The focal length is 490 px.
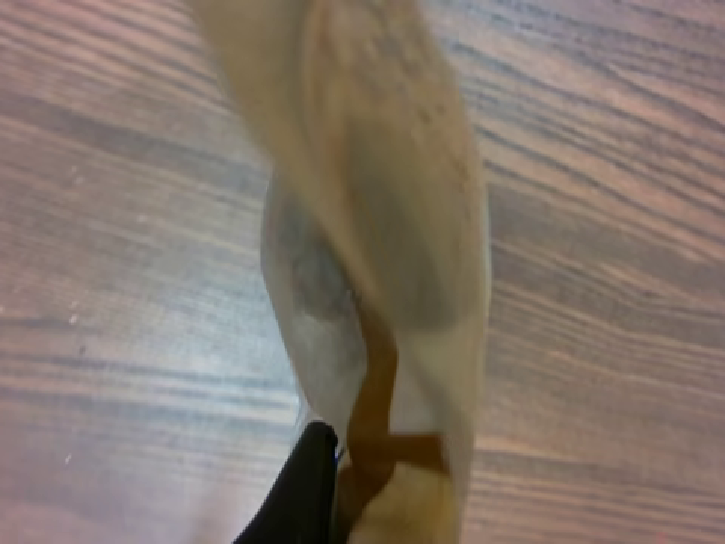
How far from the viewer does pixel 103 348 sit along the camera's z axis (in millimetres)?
219

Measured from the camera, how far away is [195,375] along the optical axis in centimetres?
22.3

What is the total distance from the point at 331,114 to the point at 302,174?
0.024 meters

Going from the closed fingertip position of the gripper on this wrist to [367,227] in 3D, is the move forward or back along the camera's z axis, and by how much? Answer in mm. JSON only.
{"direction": "forward", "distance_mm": 90}

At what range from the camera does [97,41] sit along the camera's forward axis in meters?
0.169

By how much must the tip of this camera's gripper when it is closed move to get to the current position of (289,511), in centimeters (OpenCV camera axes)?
(-0.8, -0.5, -3.4)

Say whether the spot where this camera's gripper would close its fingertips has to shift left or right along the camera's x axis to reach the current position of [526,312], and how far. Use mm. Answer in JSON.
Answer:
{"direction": "right", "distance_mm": 70}

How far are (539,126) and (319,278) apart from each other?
0.326ft

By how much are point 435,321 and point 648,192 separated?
0.096 meters

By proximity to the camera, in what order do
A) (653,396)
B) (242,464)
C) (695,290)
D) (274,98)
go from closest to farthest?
(274,98)
(695,290)
(653,396)
(242,464)

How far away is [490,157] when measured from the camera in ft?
0.599

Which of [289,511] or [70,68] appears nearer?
[289,511]

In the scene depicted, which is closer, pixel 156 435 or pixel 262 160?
pixel 262 160

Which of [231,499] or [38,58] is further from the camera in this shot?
[231,499]

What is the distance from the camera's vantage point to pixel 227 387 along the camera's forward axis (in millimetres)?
226

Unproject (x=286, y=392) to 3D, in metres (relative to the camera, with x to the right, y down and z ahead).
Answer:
(-0.035, 0.055, 0.225)

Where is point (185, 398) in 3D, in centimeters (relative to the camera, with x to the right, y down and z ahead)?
(-8.3, 5.9, 22.8)

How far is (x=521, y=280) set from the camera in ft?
0.662

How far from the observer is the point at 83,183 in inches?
7.45

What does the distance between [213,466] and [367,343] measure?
0.110m

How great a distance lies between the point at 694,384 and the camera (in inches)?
8.65

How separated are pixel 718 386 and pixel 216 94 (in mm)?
245

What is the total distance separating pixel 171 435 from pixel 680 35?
267 mm

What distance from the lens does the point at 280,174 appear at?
17.9 cm

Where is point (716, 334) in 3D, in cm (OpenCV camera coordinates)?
(15.2, 2.7, 21.0)

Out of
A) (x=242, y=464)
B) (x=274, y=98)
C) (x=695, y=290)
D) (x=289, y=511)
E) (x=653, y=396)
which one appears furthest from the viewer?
(x=242, y=464)

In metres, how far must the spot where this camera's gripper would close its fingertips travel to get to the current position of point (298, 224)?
0.106
